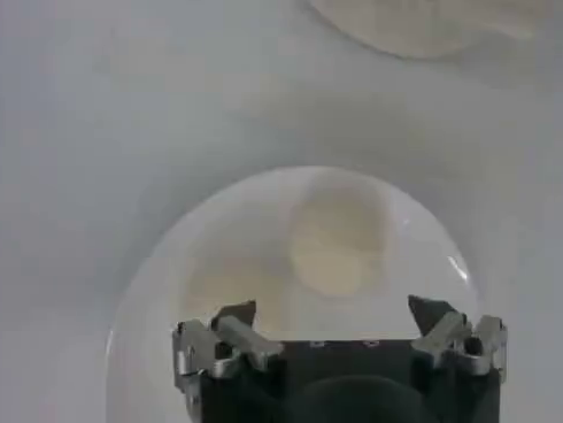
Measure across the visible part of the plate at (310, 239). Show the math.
Real size: about 26.7 cm
Edges: (109, 338), (438, 220)
Size in the image = sqrt((438 - 109)^2 + (338 - 220)^2) = 350 px
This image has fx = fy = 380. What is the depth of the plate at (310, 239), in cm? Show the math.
Distance from the camera = focal length * real size / size in the image = 380 * 26.7 / 350 = 29.0 cm
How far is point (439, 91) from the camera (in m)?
0.363
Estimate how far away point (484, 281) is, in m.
0.369
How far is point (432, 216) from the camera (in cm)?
32.2
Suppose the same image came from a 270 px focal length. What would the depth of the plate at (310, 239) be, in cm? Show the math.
Distance from the camera = focal length * real size / size in the image = 270 * 26.7 / 350 = 20.6 cm
